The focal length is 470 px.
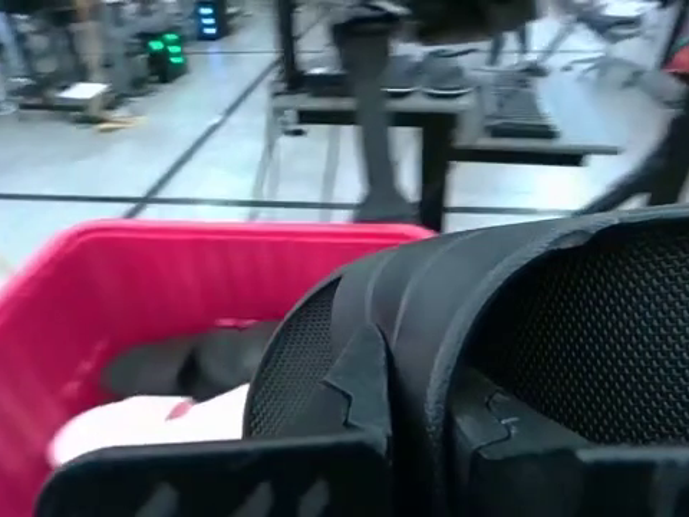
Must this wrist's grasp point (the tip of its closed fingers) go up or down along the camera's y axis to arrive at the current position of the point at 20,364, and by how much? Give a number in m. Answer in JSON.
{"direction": "down", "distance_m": 0.089}

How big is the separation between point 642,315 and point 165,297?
548mm

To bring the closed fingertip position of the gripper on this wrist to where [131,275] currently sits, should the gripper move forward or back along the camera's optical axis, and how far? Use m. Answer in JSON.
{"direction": "forward", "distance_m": 0.446}

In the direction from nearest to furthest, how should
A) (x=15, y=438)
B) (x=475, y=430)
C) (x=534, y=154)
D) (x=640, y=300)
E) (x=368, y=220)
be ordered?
1. (x=475, y=430)
2. (x=640, y=300)
3. (x=15, y=438)
4. (x=368, y=220)
5. (x=534, y=154)

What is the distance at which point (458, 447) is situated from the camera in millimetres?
64

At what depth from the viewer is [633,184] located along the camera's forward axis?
579mm

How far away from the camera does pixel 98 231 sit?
1.770ft

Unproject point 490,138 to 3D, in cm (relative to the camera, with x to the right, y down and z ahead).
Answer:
(34.3, -28.2, 108.6)

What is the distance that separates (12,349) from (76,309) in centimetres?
9.2

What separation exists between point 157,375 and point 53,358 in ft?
0.369

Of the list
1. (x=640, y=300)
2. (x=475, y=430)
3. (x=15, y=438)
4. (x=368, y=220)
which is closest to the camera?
(x=475, y=430)

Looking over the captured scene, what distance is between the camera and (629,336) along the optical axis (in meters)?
0.097

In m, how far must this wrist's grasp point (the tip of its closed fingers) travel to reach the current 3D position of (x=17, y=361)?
0.513

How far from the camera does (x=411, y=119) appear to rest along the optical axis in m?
1.091

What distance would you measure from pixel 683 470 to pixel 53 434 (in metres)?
0.634

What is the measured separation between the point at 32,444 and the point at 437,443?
22.68 inches

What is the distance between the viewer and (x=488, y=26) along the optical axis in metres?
0.318

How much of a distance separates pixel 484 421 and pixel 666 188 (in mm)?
645

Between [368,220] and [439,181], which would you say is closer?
[368,220]

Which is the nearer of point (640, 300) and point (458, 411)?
point (458, 411)

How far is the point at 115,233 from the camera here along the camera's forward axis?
536 millimetres

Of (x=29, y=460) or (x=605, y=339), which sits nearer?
(x=605, y=339)

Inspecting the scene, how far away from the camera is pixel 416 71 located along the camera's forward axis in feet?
3.865

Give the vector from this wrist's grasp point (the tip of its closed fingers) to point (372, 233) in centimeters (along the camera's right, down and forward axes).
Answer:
(1.8, -4.8, 40.5)

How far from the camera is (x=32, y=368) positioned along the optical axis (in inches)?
19.57

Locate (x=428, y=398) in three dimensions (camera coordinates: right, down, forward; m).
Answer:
(0.013, 0.022, 0.073)

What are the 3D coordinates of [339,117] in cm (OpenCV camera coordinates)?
(-1.1, -32.8, 108.2)
